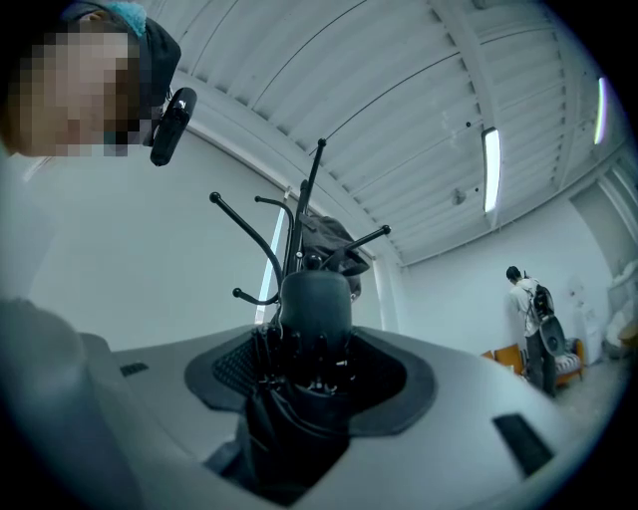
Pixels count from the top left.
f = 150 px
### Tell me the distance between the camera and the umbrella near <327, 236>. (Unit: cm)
32 centimetres

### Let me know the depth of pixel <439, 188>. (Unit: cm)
155 centimetres

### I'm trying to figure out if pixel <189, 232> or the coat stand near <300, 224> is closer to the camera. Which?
The coat stand near <300, 224>

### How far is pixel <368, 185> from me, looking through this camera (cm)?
168 centimetres

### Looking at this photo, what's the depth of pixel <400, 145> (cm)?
122 centimetres

